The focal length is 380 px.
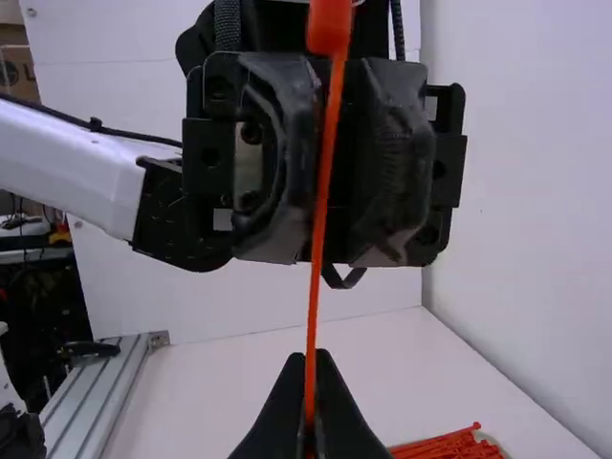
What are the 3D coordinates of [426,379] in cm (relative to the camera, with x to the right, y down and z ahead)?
(21.4, 26.0, 66.8)

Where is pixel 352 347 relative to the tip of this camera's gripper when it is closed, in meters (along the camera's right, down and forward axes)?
(0.094, 0.204, 0.692)

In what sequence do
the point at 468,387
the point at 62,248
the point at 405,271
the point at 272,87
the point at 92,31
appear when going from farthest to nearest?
1. the point at 62,248
2. the point at 405,271
3. the point at 92,31
4. the point at 468,387
5. the point at 272,87

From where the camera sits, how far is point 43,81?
2.281 ft

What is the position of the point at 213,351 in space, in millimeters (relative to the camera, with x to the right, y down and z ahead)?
(-202, 254, 808)

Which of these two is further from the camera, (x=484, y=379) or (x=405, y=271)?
(x=405, y=271)

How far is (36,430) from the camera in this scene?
1.180ft

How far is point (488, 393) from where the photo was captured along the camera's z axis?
24.40 inches

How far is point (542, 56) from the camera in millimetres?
546

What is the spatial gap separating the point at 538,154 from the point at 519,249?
15.9 centimetres

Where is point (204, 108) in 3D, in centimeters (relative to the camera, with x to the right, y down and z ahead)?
(-3.5, -4.2, 12.6)

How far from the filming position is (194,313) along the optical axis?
838mm

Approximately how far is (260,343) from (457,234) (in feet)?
1.604

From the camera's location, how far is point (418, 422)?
567 mm

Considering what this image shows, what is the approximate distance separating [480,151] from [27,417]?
0.762 meters

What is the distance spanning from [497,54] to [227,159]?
67.2cm

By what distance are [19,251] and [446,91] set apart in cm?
185.7

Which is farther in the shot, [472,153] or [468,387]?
[472,153]

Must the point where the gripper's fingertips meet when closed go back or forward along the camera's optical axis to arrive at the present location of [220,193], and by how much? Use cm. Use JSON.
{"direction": "forward", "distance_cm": 4.6}

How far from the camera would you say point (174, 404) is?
64.6cm

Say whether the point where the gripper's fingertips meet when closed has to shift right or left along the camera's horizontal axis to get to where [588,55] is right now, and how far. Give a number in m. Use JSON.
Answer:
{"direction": "right", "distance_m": 0.361}

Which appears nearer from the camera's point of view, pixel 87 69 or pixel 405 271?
pixel 87 69

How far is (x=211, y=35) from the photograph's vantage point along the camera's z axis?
18.9cm

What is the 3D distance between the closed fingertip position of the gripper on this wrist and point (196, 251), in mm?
138

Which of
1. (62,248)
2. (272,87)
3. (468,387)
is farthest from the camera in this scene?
(62,248)

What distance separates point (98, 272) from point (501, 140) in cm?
82.4

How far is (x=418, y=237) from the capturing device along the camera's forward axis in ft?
0.442
